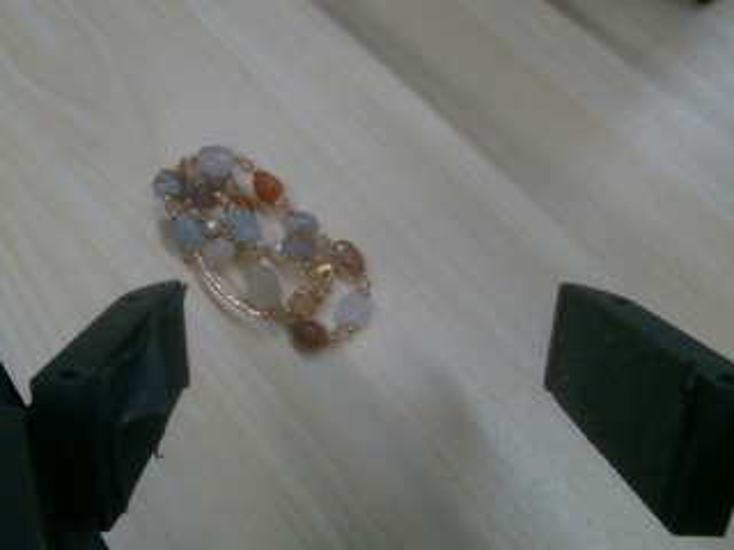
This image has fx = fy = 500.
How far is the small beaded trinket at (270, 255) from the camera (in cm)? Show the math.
Actual size ≈ 6.9 cm
Edges: (173, 170), (354, 329)
Size in pixels = sqrt((354 - 173)^2 + (329 - 170)^2) = 241 px
Depth = focal length * actual size / size in pixels = 500 * 6.9 / 241 = 14.3 cm
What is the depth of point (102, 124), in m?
0.160
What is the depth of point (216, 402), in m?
0.128
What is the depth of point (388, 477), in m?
0.123
